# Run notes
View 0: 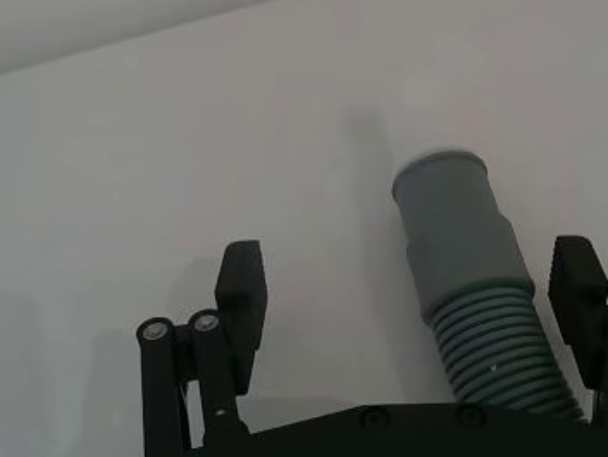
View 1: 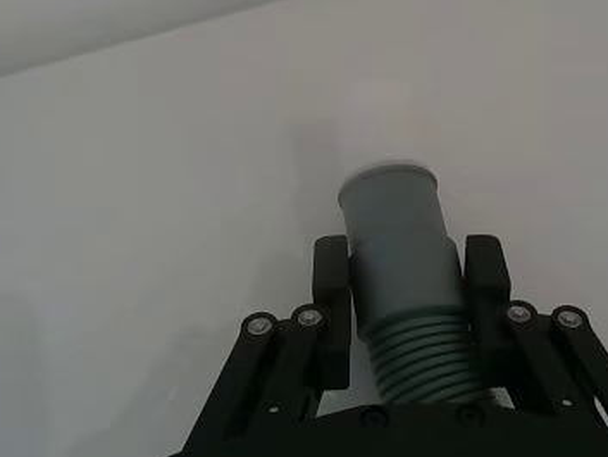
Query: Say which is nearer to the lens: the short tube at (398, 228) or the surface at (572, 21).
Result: The short tube at (398, 228)
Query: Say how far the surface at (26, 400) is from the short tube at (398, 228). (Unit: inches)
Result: 5 in
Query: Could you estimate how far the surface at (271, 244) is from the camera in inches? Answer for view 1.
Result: 8 in
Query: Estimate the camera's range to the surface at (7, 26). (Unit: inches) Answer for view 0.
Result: 12 in
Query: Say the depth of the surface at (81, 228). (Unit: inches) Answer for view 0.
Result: 9 in
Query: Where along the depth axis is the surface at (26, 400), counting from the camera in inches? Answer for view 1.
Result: 8 in
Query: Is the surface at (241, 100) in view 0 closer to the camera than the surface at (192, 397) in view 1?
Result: No
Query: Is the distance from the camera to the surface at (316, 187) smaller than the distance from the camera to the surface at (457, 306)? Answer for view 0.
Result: No
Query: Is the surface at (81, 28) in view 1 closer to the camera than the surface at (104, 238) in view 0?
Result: No
